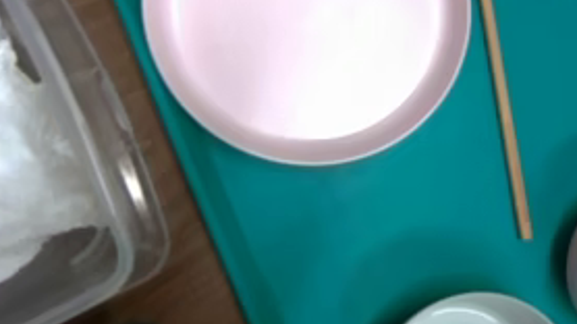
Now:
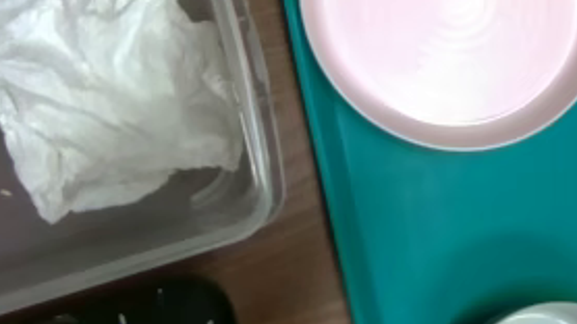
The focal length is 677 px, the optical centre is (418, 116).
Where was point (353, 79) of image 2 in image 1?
[221, 113]
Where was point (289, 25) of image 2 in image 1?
[143, 70]
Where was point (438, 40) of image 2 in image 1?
[302, 56]
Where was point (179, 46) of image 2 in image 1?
[26, 110]
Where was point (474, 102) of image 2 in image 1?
[348, 111]
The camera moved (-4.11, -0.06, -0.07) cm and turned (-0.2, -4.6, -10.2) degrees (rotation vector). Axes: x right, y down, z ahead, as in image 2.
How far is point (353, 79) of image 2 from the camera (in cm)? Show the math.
Same point in image 1: (221, 113)
Lens distortion: small
Corrected for the turn = (221, 113) rotated by (0.2, 4.6, 10.2) degrees = (282, 81)
Parallax in x = 282 - 353 = -71 px
Pixels from centre = 282 - 418 = -136 px
Depth = (focal length * move right - pixels from centre * move ahead) / parallax = (677 * (-4.11) - (-136) * (-0.07)) / (-71) = (-2782.47 - 9.52) / (-71) = -2791.99 / (-71) = 39.3 cm
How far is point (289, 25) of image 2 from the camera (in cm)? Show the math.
Same point in image 1: (143, 70)
Lens distortion: small
Corrected for the turn = (143, 70) rotated by (0.2, 4.6, 10.2) degrees = (216, 27)
Parallax in x = 216 - 289 = -73 px
Pixels from centre = 216 - 418 = -202 px
Depth = (focal length * move right - pixels from centre * move ahead) / parallax = (677 * (-4.11) - (-202) * (-0.07)) / (-73) = (-2782.47 - 14.14) / (-73) = -2796.61 / (-73) = 38.3 cm
